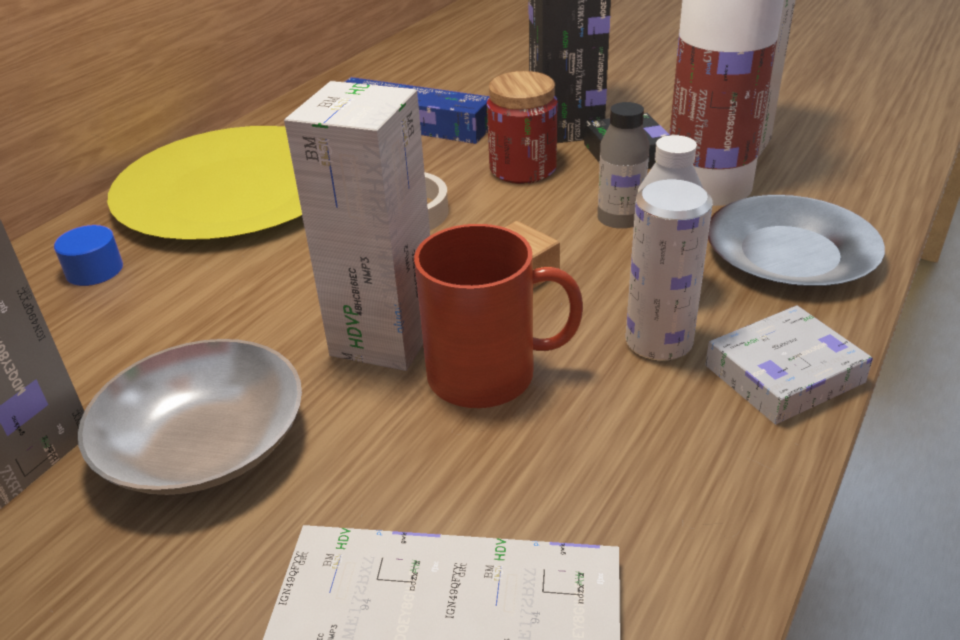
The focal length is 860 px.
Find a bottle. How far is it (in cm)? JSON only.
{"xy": [622, 165], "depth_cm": 78.7}
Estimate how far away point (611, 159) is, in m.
0.79
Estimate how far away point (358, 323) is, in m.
0.66
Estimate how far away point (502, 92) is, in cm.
85.3
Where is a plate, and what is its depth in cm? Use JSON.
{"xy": [210, 185], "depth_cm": 92.5}
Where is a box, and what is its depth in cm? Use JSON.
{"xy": [363, 216], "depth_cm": 59.4}
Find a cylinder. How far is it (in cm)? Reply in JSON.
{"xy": [88, 255], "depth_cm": 77.0}
